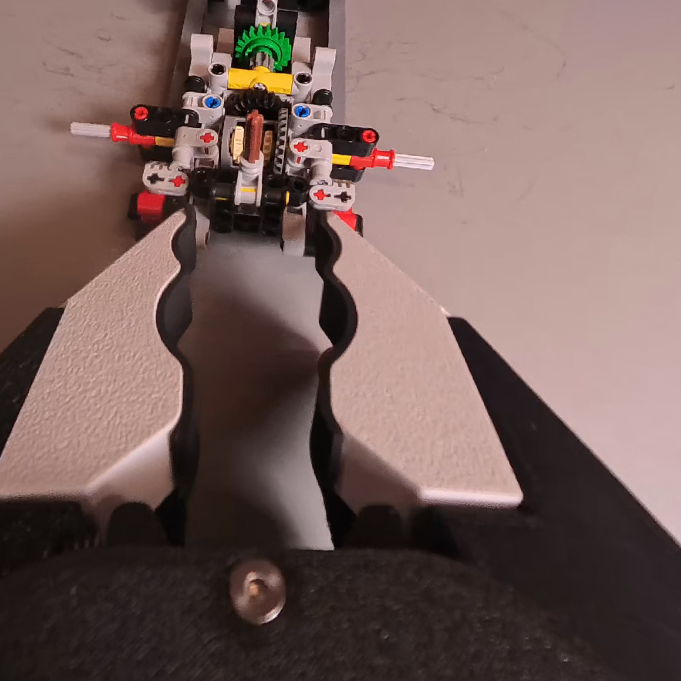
Input: Give me the depth of point 608,412. [centimetres]
Output: I'd estimate 18.5 cm.
Input: Estimate how far from the lens point 86,44 is. [centimetres]
Output: Somewhere near 17.6 cm.
Input: How far does point 462,311 lie from the point of view of this shot? [centimetres]
Output: Estimated at 18.3 cm.
Input: Point 457,45 — depth? [centimetres]
Output: Looks like 22.0 cm.
Input: Nearer to camera: point 398,68, or point 128,187?
Output: Point 128,187 is closest.
Input: how far is it point 398,68 to point 608,412
[centimetres]
Output: My estimate is 16.2 cm.
Input: how far between point 202,410 and point 462,311
[centimetres]
Output: About 9.8 cm.
